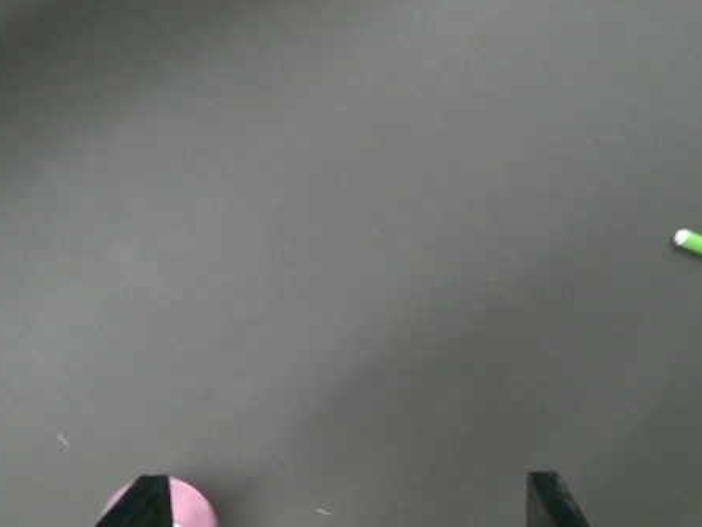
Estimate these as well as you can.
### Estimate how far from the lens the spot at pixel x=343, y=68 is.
About 52.1 cm from the camera.

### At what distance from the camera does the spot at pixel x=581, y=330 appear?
54.3 cm from the camera.

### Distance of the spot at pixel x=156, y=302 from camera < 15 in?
no

